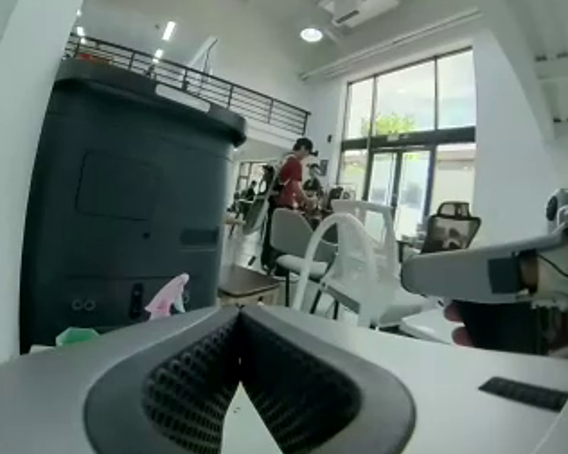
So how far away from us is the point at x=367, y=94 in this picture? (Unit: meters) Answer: 6.196
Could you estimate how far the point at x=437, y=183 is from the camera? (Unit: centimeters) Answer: 509.4
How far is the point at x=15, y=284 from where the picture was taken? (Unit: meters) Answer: 0.319
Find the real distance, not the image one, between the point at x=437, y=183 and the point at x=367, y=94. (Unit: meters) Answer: 2.817
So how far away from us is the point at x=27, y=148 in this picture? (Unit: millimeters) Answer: 277
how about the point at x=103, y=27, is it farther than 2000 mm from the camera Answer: Yes
